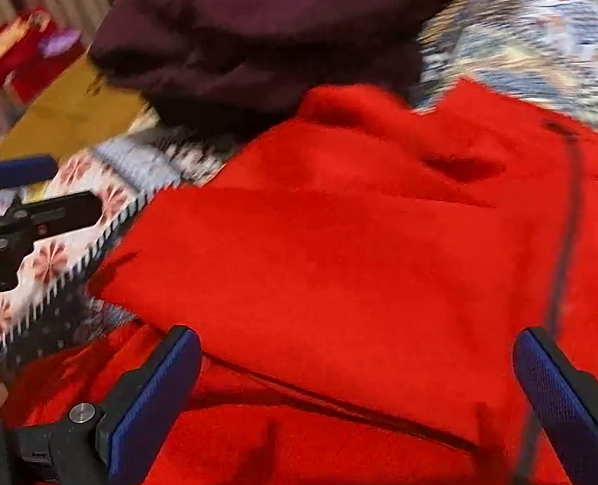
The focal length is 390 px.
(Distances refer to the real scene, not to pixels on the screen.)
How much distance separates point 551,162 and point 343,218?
170 mm

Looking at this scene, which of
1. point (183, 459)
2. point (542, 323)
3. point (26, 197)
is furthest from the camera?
point (26, 197)

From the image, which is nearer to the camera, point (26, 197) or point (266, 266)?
point (266, 266)

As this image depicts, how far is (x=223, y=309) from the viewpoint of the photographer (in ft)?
0.61

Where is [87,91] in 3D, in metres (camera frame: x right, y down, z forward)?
(-0.418, -0.280, 0.623)

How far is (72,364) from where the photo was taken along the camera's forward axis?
0.18 meters

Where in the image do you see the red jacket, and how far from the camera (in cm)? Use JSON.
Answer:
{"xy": [398, 263], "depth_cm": 20.4}

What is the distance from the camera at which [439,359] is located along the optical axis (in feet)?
0.57

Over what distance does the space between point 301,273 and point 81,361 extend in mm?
131

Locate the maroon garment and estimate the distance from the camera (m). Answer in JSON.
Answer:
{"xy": [267, 19], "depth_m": 0.230}

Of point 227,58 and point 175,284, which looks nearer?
point 175,284

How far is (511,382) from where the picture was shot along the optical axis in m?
0.17

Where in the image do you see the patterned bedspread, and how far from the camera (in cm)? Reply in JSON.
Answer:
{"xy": [585, 44], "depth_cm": 36.5}

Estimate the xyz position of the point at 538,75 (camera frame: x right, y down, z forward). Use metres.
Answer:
(0.283, -0.203, 0.366)

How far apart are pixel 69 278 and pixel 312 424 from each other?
0.23 m

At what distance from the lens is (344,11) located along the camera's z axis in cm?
21.6

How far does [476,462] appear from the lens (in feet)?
0.48

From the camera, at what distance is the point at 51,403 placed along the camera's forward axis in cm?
16.6

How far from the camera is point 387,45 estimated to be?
0.26 m

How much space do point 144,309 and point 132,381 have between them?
10.4cm
